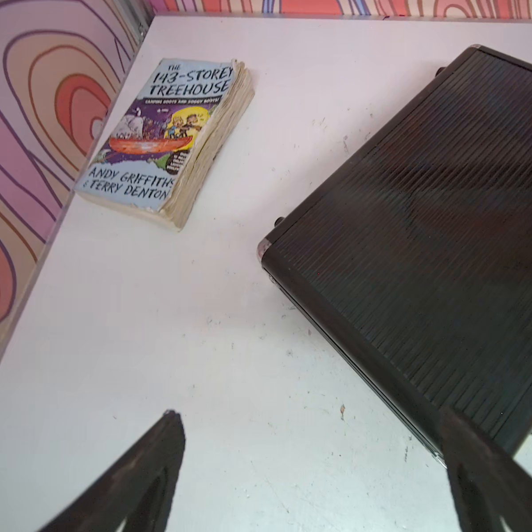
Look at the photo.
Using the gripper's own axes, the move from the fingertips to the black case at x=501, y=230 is 143 millimetres right, 9 millimetres up and 142 millimetres forward.
